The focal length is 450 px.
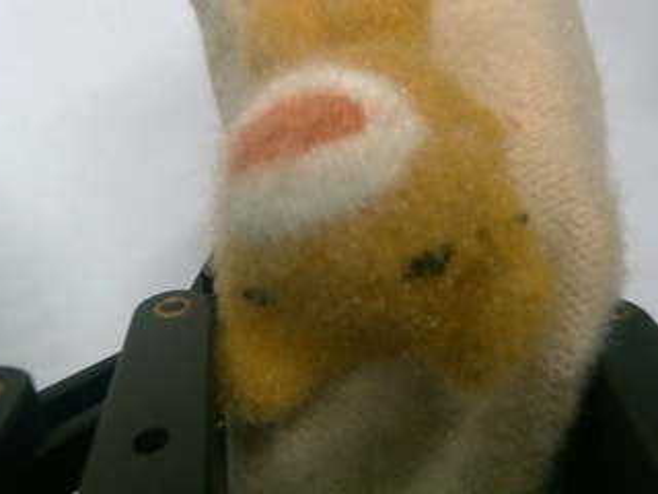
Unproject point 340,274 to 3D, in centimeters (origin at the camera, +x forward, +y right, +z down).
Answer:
(6.1, 0.2, 0.4)

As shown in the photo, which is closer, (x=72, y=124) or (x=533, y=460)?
(x=533, y=460)

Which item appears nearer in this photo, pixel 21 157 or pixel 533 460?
pixel 533 460

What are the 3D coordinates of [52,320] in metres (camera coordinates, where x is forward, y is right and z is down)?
(0.188, -0.116, 0.031)

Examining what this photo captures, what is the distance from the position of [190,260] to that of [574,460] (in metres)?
0.16

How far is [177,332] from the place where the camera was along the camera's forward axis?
0.07m

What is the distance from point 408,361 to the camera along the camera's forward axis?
0.07 metres

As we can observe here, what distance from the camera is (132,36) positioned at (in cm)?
23.3

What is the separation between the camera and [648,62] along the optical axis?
0.745 ft

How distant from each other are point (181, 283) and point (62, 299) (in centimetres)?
5.0

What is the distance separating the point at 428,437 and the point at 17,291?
19.3 centimetres

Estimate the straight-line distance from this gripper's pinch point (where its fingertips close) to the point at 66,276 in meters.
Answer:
0.15

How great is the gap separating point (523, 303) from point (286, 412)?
39mm

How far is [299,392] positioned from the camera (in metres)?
0.07

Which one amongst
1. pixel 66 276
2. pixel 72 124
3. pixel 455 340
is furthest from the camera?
pixel 72 124

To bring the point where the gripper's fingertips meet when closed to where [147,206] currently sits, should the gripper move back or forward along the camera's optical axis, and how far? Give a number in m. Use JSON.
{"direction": "forward", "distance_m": 0.092}

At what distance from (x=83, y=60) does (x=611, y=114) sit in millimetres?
267

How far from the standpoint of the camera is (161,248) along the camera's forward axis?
0.649ft

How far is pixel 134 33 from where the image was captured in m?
0.23

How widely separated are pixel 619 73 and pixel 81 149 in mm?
271

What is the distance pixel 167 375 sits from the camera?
64mm

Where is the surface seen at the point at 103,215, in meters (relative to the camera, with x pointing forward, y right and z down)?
(0.202, -0.101, -0.014)

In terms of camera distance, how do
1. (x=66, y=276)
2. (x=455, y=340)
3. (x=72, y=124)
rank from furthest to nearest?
(x=72, y=124)
(x=66, y=276)
(x=455, y=340)

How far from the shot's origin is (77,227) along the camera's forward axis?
200mm

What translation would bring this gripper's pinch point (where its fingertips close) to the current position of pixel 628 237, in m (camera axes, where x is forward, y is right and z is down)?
(0.089, 0.125, -0.006)

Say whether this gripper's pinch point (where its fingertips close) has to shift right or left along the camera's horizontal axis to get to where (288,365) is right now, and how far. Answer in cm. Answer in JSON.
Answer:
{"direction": "left", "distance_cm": 1.8}
